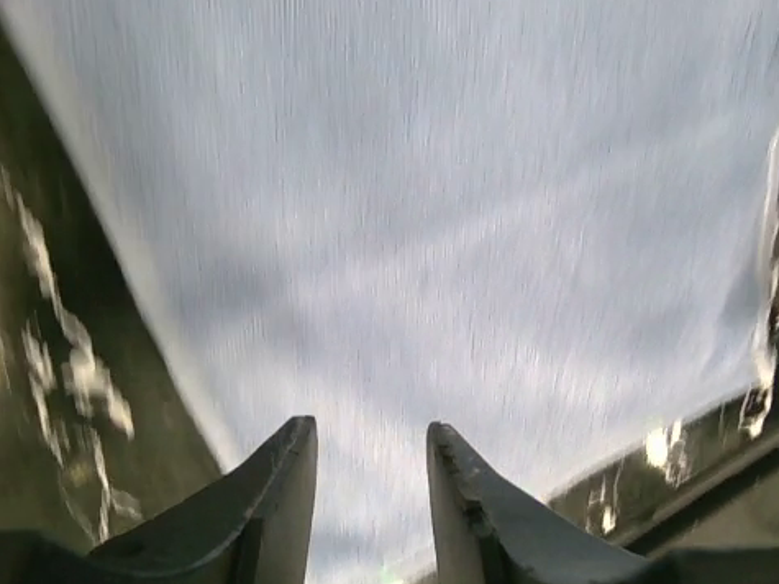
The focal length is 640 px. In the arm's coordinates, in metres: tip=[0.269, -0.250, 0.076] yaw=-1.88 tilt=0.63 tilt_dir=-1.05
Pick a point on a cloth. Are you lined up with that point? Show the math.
Cloth: pixel (404, 192)
Spot straight below the gripper: (280, 338)
Offset right in the picture ≈ 0.043 m
Offset up in the picture ≈ 0.043 m
Picture right, in the arm's axes = (cos(yaw), sin(yaw)) = (cos(-1.88), sin(-1.88)) = (-0.304, -0.953)
Picture up, in the arm's axes = (-sin(yaw), cos(yaw)) = (0.953, -0.304)
Move = offset right × picture right + offset up × picture up = 0.043 × (-0.304, -0.953) + 0.043 × (0.953, -0.304) = (0.028, -0.054) m
Goal = tip + move = (0.269, -0.250) + (0.028, -0.054) = (0.297, -0.304) m
Distance to move = √(0.028² + (-0.054)²) = 0.061 m
Lined up (within 0.02 m)? 0.061 ≥ 0.02, so no
